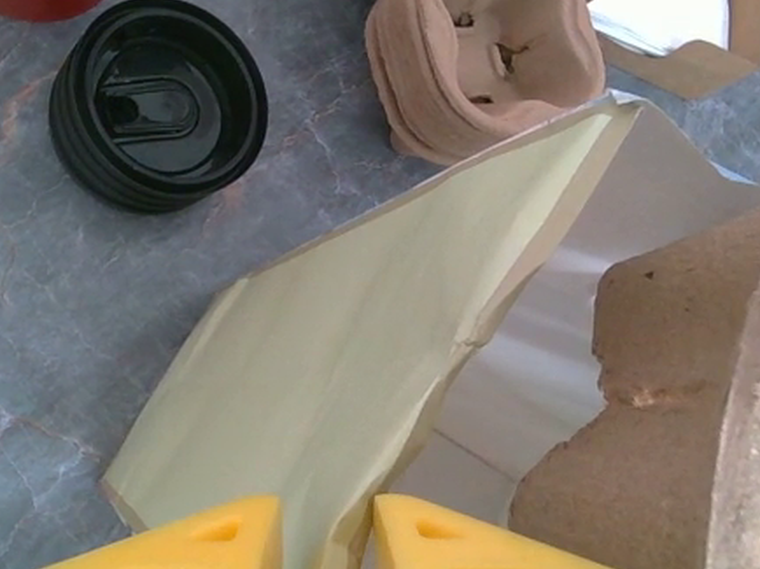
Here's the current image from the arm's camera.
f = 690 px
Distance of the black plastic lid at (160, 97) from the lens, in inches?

12.4 inches

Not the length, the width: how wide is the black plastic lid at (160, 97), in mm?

87 millimetres

